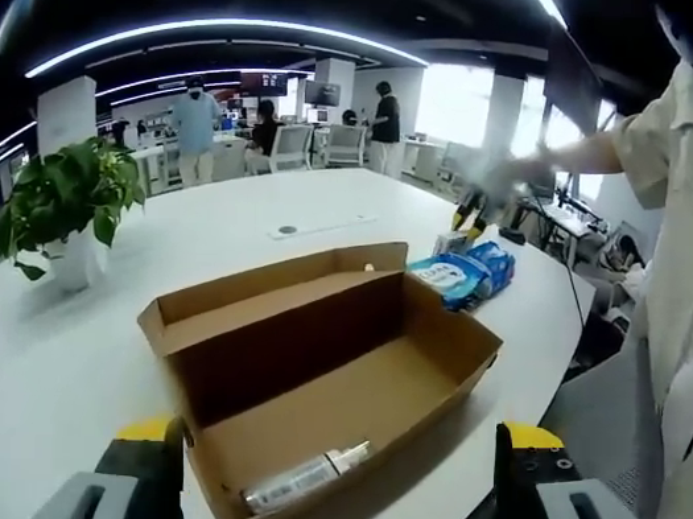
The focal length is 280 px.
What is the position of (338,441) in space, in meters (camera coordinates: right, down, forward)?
(-0.007, 0.172, 0.223)

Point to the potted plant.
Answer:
[62,210]

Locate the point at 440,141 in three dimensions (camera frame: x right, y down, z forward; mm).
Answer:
(1677, -2165, 4531)

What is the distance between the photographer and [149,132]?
3790mm

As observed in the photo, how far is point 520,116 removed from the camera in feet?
11.06

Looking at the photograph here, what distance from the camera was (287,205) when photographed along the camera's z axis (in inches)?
30.57

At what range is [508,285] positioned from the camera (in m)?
0.53

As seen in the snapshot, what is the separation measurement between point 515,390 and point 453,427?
0.390ft

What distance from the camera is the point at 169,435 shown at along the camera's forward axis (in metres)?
0.07

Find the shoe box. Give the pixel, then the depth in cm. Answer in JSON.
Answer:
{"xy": [328, 387], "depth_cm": 28.0}

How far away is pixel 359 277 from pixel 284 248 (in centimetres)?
25.7

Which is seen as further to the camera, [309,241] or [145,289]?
[309,241]

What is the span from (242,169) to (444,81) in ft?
13.20

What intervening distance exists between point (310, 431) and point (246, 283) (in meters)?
0.23

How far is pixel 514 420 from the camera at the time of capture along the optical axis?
0.817 feet

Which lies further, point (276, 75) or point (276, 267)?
point (276, 75)

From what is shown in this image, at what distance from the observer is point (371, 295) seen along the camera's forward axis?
0.32 m

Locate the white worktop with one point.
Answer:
(64,374)

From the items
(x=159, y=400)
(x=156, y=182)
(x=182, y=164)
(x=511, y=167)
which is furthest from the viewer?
(x=156, y=182)

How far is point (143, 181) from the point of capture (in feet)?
7.76
